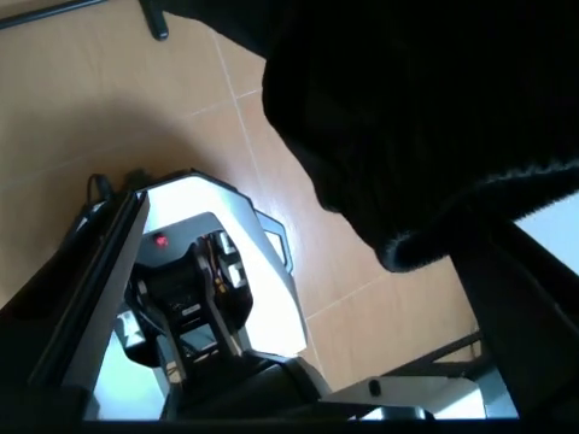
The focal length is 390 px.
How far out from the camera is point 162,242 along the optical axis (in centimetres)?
87.3

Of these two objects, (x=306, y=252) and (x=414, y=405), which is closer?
(x=414, y=405)

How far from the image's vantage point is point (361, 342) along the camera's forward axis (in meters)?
1.617

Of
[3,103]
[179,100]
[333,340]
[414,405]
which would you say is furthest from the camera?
[333,340]

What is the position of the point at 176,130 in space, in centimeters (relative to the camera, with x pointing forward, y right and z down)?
(107.3, -31.5, -24.0)

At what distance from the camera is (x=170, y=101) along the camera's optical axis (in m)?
1.046

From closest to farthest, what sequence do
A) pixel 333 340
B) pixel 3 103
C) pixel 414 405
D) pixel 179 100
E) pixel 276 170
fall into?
pixel 414 405 < pixel 3 103 < pixel 179 100 < pixel 276 170 < pixel 333 340

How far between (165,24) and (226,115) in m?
0.279

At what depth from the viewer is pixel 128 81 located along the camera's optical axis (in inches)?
38.81

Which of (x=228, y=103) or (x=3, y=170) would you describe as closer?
(x=3, y=170)

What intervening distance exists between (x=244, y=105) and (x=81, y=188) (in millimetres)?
505

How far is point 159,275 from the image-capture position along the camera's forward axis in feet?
2.993

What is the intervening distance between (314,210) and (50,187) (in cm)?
79.2

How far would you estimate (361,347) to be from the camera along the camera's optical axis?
1.625m

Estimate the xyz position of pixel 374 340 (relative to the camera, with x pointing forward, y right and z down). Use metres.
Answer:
(1.652, 0.345, 0.509)

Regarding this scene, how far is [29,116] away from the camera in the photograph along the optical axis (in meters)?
0.908

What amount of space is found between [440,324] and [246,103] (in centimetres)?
133.1

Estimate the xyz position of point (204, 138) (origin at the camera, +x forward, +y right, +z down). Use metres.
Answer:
(1.112, -0.245, -0.226)

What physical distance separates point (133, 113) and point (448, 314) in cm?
155.5

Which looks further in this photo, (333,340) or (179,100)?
(333,340)

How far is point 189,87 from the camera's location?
3.478 feet

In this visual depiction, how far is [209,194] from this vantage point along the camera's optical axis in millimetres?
890

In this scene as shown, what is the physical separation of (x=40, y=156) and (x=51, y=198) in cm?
10.9
